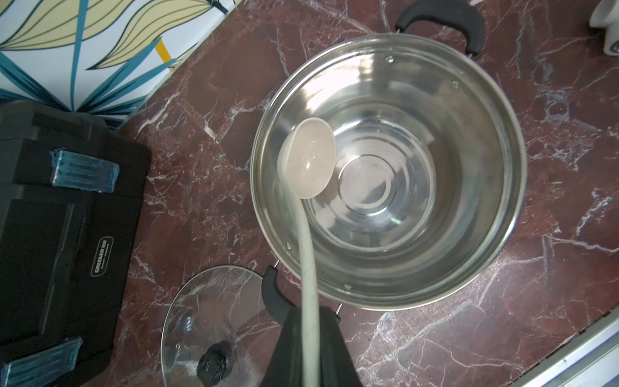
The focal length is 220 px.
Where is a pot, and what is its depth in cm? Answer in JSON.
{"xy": [413, 213], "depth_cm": 30.8}
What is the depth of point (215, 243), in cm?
37.5
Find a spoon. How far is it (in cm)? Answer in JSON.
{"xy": [306, 159], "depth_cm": 25.5}
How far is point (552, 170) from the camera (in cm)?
28.1
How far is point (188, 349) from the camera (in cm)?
35.9
